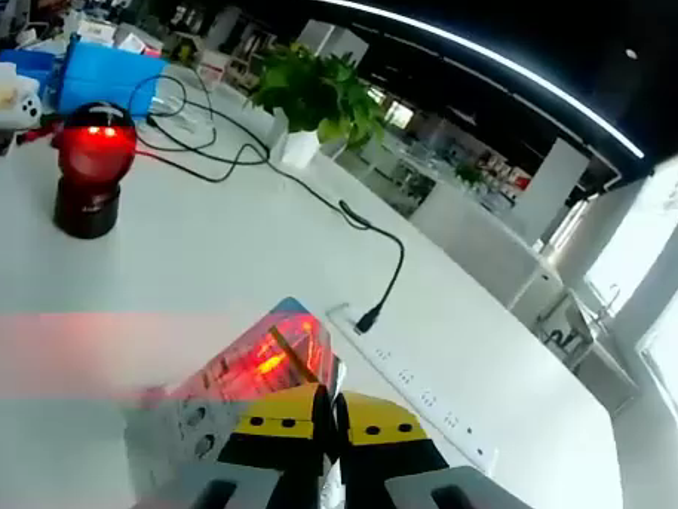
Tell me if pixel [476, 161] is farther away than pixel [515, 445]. Yep.
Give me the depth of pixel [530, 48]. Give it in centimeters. 238.1 centimetres.
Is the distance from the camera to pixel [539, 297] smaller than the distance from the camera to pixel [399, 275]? Nope.
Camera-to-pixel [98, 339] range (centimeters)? 19.3 centimetres.
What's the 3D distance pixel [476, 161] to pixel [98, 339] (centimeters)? 549.2 centimetres.
